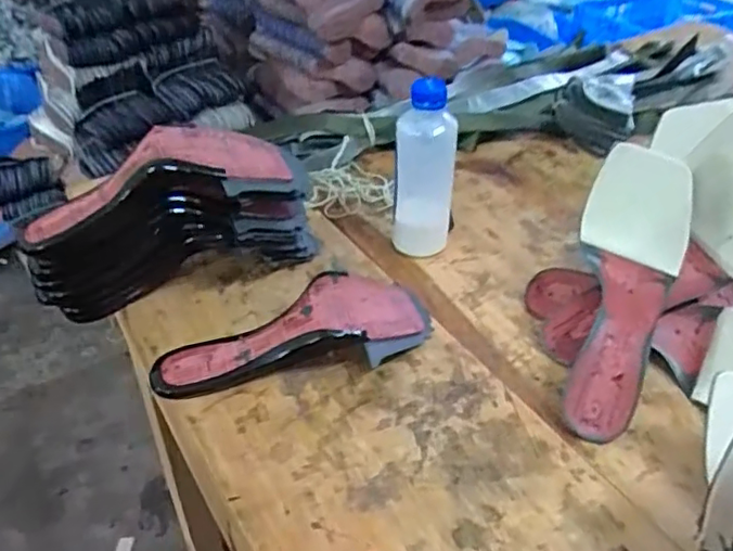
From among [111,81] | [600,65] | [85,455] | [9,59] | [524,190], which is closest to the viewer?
[524,190]

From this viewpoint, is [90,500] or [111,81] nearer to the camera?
[90,500]

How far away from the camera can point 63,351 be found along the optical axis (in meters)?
1.490

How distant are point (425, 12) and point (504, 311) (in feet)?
5.262

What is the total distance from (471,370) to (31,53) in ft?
7.284

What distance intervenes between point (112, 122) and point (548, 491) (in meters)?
1.613

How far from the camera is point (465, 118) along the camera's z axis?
83.8 cm

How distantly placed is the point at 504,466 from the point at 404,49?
1.779 metres

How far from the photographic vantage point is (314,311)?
0.520 meters

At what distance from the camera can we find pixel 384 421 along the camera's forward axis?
50.0cm

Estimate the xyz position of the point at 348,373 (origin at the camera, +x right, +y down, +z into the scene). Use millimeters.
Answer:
(-15, 83, 538)

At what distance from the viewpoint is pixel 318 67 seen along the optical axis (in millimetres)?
1890

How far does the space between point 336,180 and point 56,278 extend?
1.099 ft

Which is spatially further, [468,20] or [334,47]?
[468,20]

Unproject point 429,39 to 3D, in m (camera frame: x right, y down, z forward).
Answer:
(0.206, -0.764, 2.071)

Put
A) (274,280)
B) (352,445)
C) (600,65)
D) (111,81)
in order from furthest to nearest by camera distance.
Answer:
1. (111,81)
2. (600,65)
3. (274,280)
4. (352,445)

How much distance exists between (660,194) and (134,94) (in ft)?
5.149

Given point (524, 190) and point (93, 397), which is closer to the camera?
point (524, 190)

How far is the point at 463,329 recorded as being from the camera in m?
0.584

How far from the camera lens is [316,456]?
1.543ft

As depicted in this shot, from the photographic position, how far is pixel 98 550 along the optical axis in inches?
43.68

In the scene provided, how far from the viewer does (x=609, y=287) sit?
542 millimetres

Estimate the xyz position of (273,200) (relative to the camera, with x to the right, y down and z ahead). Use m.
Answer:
(-0.080, -0.065, 0.552)
